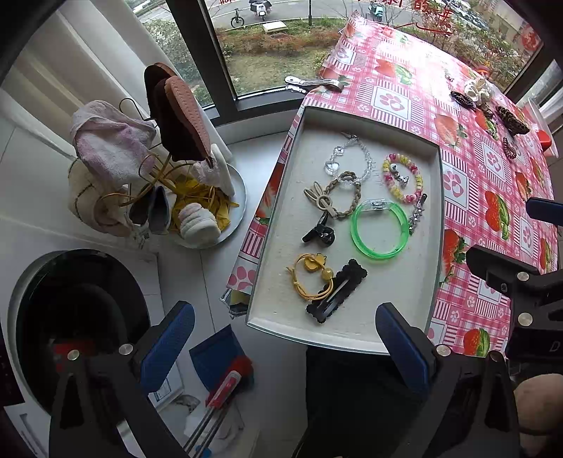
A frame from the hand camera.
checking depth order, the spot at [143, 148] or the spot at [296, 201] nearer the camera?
The spot at [296, 201].
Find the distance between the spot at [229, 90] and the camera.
About 62.8 cm.
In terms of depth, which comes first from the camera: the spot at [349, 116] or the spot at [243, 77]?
The spot at [349, 116].
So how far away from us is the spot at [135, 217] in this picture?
About 59.7 cm.
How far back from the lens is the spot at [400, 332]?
About 7.8 cm.
